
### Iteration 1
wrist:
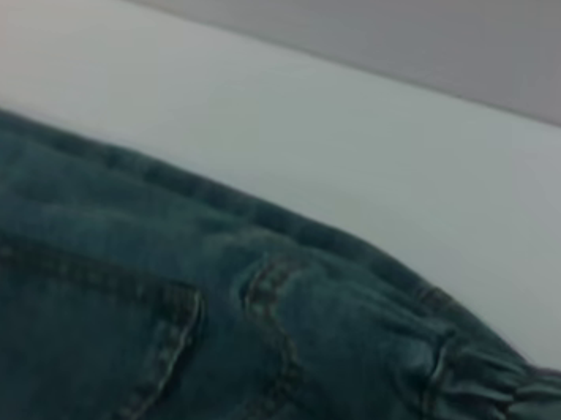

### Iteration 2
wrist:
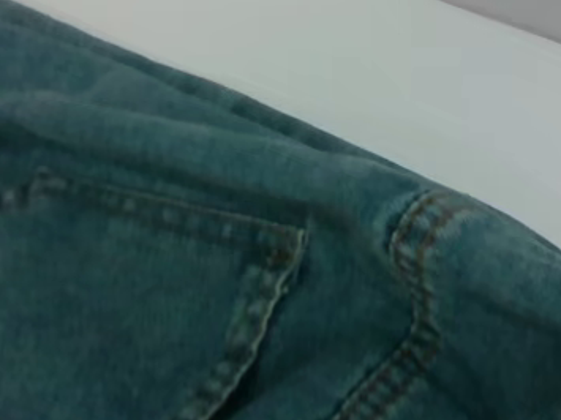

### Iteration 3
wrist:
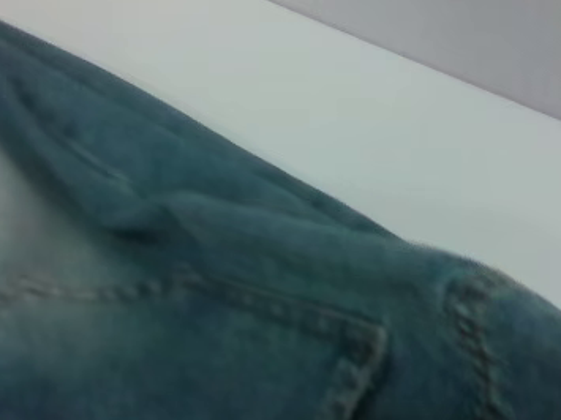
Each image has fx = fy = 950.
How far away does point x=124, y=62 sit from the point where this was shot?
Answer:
approximately 46.4 centimetres
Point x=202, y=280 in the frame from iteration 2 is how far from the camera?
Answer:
approximately 28.6 centimetres
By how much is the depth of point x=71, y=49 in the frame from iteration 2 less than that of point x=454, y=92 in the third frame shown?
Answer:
6.0 centimetres
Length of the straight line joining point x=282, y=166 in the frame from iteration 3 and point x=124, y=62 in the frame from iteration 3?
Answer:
approximately 11.0 centimetres
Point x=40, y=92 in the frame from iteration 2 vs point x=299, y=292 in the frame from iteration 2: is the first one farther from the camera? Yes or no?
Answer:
yes
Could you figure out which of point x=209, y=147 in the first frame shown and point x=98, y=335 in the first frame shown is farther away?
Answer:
point x=209, y=147 in the first frame shown
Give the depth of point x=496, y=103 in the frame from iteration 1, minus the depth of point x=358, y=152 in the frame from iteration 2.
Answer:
7.3 centimetres
